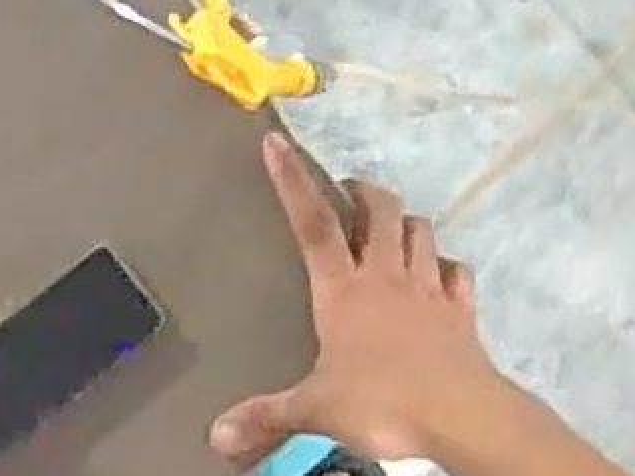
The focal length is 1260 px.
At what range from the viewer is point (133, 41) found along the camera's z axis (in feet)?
2.02

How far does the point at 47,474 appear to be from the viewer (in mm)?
617

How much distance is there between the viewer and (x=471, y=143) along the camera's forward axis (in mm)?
1542

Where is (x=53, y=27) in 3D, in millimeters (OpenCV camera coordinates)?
(-130, -104, 612)

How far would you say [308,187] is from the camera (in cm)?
62.9

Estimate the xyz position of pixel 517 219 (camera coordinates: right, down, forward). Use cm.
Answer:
(24.5, -2.2, 156.5)

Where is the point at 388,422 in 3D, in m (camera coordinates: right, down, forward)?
(0.032, 0.085, 0.580)

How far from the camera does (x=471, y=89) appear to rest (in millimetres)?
1524

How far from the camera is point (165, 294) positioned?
24.88 inches

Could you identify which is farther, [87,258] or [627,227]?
[627,227]

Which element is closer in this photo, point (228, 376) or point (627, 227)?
point (228, 376)

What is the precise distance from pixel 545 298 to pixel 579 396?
13.8cm

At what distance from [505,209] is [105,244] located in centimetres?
101.3

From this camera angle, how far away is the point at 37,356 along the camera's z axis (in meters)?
0.61

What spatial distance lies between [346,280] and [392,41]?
3.001ft

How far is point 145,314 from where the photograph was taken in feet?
2.05

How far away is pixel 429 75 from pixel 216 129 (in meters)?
0.91

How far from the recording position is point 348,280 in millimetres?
610

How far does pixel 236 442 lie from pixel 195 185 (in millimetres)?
130

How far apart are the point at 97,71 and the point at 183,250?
10.0 centimetres

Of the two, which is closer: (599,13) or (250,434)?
(250,434)
